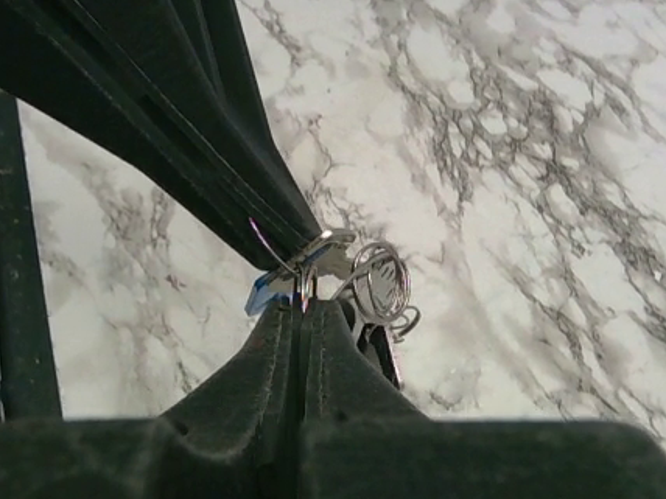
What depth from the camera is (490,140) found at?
49.4 cm

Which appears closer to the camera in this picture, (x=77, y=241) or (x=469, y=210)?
(x=77, y=241)

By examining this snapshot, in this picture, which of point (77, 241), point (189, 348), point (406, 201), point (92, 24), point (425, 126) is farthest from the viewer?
point (425, 126)

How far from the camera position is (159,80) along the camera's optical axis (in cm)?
11.7

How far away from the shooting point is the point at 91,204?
0.413m

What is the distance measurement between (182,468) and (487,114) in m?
0.509

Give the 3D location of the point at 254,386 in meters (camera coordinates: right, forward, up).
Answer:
(-0.011, 0.090, -0.020)

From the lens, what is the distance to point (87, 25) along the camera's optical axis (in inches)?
4.31

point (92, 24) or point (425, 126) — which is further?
point (425, 126)

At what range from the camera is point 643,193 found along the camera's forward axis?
0.480 meters

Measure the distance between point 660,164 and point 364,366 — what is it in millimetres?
495

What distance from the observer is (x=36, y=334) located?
1.174 ft

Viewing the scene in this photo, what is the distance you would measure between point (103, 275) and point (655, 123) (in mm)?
473

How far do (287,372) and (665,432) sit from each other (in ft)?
1.151

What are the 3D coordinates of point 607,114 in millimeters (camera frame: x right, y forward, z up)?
(242, 532, 120)

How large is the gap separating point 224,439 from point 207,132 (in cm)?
7.4

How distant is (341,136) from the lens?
1.567 feet

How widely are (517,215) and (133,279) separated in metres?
0.274

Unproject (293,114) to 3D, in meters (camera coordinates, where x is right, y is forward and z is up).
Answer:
(-0.032, 0.486, 0.108)

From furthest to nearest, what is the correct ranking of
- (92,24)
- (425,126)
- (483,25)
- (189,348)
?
(483,25), (425,126), (189,348), (92,24)

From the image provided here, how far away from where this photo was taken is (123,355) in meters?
0.354

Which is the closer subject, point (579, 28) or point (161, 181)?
point (161, 181)

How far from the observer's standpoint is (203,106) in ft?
0.400
